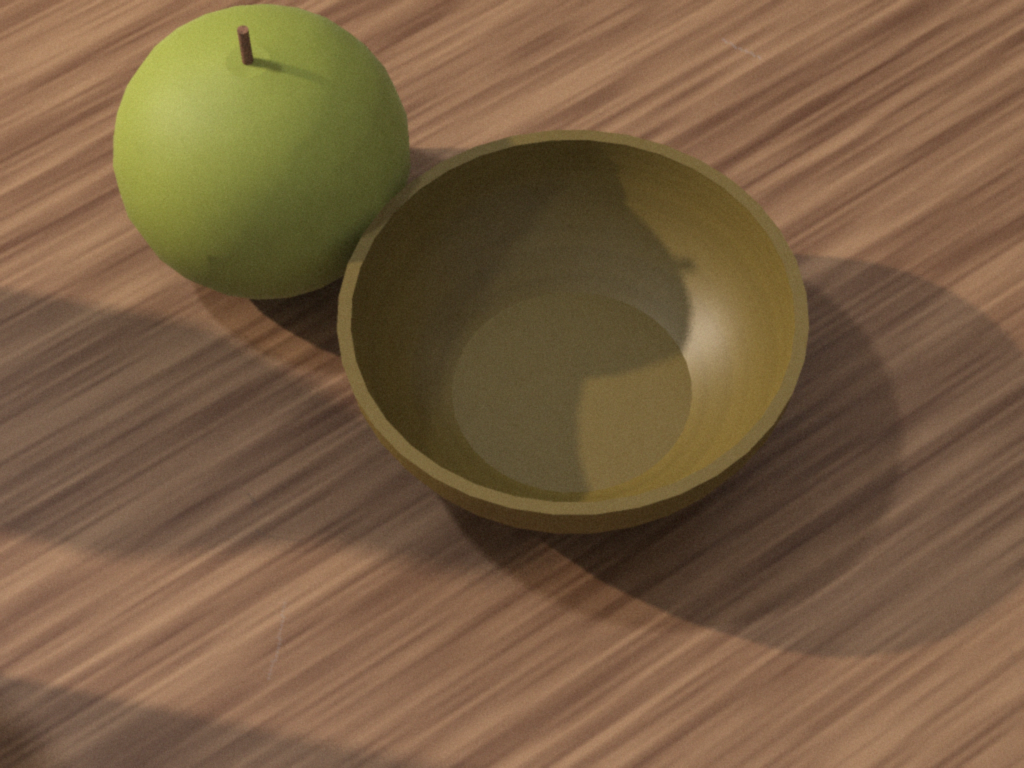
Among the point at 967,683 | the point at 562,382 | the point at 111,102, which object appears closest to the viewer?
the point at 967,683

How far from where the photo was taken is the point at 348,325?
0.51 meters

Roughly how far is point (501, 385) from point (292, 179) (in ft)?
0.23

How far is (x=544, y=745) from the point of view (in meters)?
0.49

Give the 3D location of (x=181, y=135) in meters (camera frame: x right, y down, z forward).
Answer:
(-0.072, -0.054, 0.513)

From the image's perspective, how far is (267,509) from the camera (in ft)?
1.73

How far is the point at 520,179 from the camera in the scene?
0.55 meters

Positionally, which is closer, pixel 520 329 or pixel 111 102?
pixel 520 329

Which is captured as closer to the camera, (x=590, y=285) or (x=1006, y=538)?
(x=1006, y=538)

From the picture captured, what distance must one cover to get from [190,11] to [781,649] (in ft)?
0.77

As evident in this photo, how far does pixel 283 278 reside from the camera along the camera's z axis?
527 mm

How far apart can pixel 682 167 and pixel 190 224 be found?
0.11 metres

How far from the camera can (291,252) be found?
20.50 inches

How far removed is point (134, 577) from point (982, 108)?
0.24 metres

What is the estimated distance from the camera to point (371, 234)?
0.53 meters

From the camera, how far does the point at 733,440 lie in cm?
51.6

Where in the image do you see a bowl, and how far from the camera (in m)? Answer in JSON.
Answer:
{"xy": [572, 329], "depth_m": 0.547}

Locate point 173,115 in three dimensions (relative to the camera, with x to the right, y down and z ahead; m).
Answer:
(-0.074, -0.059, 0.515)
